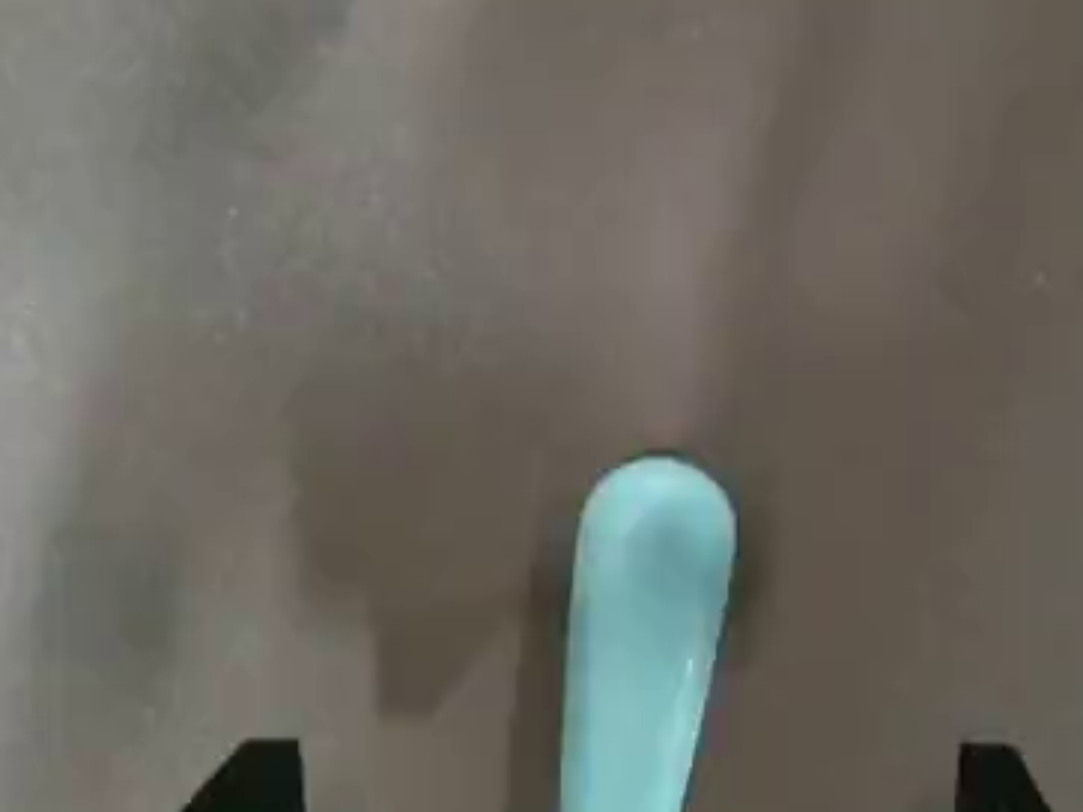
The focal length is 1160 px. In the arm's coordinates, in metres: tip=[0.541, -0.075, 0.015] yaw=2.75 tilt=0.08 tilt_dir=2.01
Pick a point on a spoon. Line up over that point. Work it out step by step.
Spoon: pixel (636, 688)
Where the gripper would land: (636, 725)
Gap right in the picture ≈ 0.000 m
Gap up in the picture ≈ 0.005 m
Picture right, in the arm's axes = (cos(yaw), sin(yaw)) = (cos(2.75), sin(2.75)) = (-0.924, 0.382)
Picture up, in the arm's axes = (-sin(yaw), cos(yaw)) = (-0.382, -0.924)
Move = gap right · picture right + gap up · picture up = 0.000 · (-0.924, 0.382) + 0.005 · (-0.382, -0.924) = (-0.002, -0.005) m
New position = tip + move = (0.541, -0.075) + (-0.002, -0.005) = (0.539, -0.080) m
Distance to move = √((-0.002)² + (-0.005)²) = 0.005 m
Lined up already (within 0.02 m)? 0.005 < 0.02, so yes
